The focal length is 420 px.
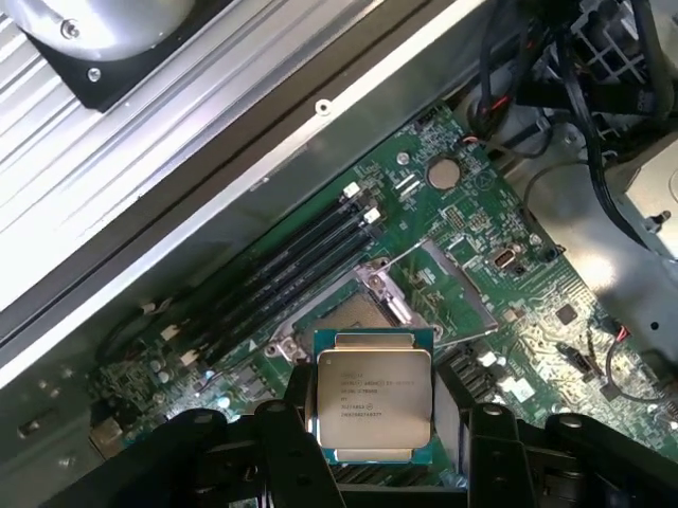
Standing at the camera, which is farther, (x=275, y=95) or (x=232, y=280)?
(x=232, y=280)

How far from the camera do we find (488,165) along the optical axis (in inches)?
10.64

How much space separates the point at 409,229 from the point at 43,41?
276 mm

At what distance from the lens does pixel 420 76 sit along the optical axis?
0.656 feet

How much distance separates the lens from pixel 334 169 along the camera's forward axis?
0.861ft

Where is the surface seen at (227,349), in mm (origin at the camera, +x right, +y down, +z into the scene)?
(-75, 61, 280)

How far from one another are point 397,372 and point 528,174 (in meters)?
0.206

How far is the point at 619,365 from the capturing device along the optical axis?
0.270 m

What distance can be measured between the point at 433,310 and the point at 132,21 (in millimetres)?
274

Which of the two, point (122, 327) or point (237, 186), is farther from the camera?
point (122, 327)

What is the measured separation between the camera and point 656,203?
186mm

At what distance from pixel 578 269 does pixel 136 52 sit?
13.45 inches

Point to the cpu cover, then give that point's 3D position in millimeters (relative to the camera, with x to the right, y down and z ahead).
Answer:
[450, 278], at (74, 13, 274)

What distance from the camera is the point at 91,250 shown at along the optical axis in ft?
0.413

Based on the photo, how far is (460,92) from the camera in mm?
283

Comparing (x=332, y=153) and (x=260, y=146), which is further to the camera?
(x=332, y=153)

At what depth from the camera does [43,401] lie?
0.211 m

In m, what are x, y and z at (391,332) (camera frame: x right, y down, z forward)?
(0.019, 0.026, 0.147)
